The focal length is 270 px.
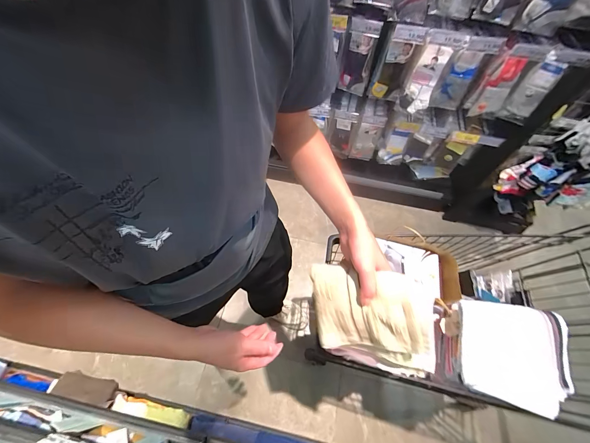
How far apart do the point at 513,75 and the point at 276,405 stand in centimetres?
150.9

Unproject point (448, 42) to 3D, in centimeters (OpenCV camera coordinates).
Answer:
(47.1, -55.0, 83.4)

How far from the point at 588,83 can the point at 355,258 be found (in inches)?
40.15

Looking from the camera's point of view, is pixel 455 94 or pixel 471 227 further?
pixel 471 227

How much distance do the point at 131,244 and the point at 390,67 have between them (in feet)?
3.517

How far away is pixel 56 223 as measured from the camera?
0.208m

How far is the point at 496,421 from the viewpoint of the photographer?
114.7 centimetres

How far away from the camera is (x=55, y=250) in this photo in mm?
219

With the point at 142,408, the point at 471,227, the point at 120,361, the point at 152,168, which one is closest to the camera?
the point at 152,168

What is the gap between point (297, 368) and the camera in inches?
47.52

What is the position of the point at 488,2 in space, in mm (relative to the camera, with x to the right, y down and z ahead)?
(566, -641, 793)

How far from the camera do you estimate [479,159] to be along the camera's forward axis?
4.401 feet

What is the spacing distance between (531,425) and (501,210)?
3.190 ft

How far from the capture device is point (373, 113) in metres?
1.202

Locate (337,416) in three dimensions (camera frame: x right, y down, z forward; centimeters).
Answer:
(17.6, 80.5, 112.3)

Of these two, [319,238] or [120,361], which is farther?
[319,238]

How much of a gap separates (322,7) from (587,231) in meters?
0.874

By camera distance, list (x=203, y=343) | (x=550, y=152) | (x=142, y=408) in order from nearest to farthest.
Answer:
(x=203, y=343), (x=142, y=408), (x=550, y=152)

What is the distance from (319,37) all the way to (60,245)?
0.322 metres

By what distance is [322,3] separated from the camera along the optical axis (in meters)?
0.271

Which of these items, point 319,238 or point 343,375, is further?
point 319,238

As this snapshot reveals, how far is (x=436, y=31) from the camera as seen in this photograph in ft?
2.740

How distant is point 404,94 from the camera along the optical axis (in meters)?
1.056
